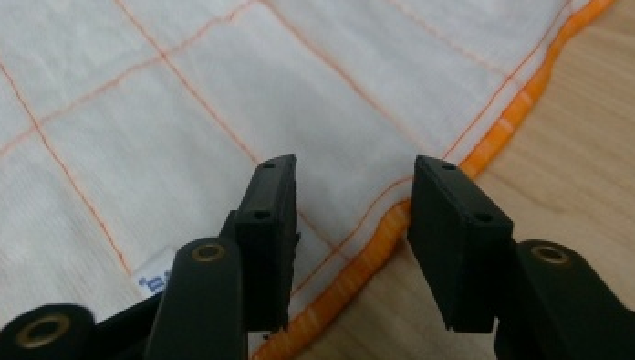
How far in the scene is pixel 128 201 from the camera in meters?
0.115

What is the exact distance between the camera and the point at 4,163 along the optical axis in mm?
118

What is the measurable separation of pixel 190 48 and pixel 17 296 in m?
0.092

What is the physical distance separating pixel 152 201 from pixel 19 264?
38 millimetres

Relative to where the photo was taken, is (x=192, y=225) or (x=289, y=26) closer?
(x=192, y=225)

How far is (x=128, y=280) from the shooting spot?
0.103 meters

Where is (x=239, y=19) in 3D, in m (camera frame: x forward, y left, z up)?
(0.145, 0.029, 0.060)

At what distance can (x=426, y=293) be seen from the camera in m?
0.110

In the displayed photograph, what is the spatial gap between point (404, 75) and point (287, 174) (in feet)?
0.238

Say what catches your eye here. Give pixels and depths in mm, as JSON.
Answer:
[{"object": "cloth", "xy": [156, 72], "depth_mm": 134}, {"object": "small printed label", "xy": [154, 282], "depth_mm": 99}, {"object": "hem", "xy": [515, 106], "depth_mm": 137}]

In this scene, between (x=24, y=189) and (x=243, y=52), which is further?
(x=243, y=52)

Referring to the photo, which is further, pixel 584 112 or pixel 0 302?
pixel 584 112

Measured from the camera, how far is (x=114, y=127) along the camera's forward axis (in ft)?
0.410

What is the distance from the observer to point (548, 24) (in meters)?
0.154

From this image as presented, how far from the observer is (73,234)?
0.110 metres

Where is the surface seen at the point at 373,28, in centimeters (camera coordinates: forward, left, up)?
(14.8, -2.1, 5.7)

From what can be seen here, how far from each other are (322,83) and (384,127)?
2.7 cm

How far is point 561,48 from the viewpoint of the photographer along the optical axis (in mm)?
149
